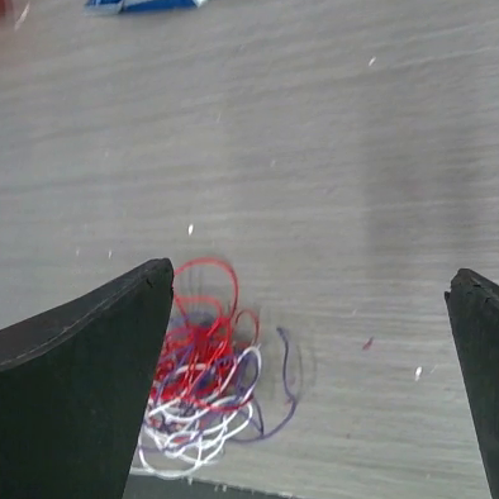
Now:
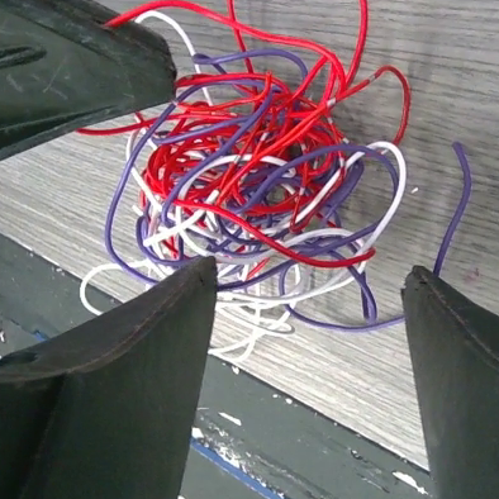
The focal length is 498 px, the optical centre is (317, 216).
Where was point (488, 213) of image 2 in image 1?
[290, 348]
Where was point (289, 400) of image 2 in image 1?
[224, 487]
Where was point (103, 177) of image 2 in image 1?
hidden
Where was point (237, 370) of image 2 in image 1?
[190, 480]
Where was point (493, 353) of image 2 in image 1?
on the gripper
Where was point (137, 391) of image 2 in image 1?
on the gripper
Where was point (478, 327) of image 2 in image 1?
on the gripper
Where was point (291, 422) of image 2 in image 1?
out of view
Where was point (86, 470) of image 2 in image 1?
on the gripper
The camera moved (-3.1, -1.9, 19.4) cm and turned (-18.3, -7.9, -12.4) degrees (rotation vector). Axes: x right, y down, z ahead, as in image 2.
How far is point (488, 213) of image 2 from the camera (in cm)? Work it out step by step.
Match in image 1: (290, 348)
Lens distortion: small
Corrected for the turn = (290, 348) rotated by (18.3, 7.9, 12.4) degrees = (349, 186)
Shift in x = 349 − 488 = -139 px
Pixels from centre = 349 − 317 = 32 px
Depth = (focal length × move right − pixels from centre × move ahead) ÷ shift = (498 × (-3.1) − 32 × 19.4) ÷ (-139) = (-1543.8 − 620.8) ÷ (-139) = -2164.6 ÷ (-139) = 15.6 cm
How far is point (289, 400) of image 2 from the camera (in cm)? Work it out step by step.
Match in image 1: (224, 487)
Lens distortion: small
Corrected for the turn = (224, 487) rotated by (18.3, 7.9, 12.4) degrees = (266, 288)
Shift in y = 288 − 400 = -112 px
Pixels from centre = 288 − 216 = 72 px
Depth = (focal length × move down − pixels from centre × move ahead) ÷ shift = (498 × (-1.9) − 72 × 19.4) ÷ (-112) = (-946.2 − 1396.8) ÷ (-112) = -2343 ÷ (-112) = 20.9 cm
